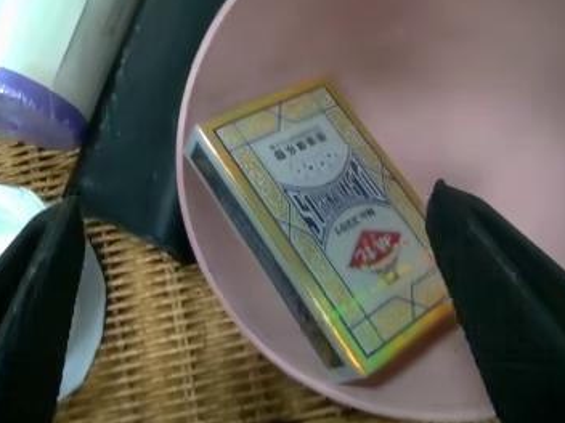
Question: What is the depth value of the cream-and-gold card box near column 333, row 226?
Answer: 17.4 cm.

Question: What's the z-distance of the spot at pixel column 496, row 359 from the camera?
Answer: 10.2 cm.

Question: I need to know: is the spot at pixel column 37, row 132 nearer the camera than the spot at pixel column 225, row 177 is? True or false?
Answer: False.

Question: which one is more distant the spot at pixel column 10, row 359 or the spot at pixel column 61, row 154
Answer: The spot at pixel column 61, row 154.

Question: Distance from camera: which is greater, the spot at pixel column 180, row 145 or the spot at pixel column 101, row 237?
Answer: The spot at pixel column 101, row 237.

